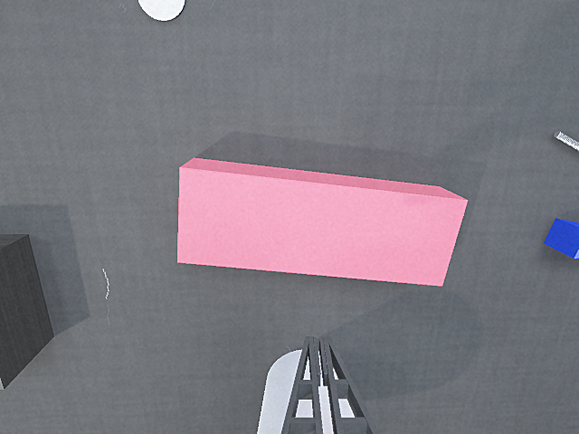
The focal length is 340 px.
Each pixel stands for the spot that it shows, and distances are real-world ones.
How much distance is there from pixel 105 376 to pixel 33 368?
0.161 feet

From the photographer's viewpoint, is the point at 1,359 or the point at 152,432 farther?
the point at 152,432

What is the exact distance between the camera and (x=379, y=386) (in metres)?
0.260

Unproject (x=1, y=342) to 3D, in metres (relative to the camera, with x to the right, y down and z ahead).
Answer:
(-0.160, 0.070, 0.187)

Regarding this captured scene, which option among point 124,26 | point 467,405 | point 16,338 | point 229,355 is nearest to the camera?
point 124,26

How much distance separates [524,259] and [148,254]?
25.3cm

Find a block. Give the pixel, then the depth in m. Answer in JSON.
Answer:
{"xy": [315, 222], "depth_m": 0.179}

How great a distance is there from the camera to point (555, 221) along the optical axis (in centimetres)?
22.0

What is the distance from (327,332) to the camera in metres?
0.242

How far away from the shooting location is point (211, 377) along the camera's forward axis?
249 mm

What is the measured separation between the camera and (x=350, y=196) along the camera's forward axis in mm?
176

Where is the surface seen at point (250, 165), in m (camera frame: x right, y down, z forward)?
(-0.023, -0.031, 0.199)

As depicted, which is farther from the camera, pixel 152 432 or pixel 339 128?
pixel 152 432

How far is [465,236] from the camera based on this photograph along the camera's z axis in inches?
8.79

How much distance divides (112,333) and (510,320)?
0.286 m

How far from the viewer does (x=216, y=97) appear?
189mm

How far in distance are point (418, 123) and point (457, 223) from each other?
6.3 centimetres

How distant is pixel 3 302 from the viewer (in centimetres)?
18.8
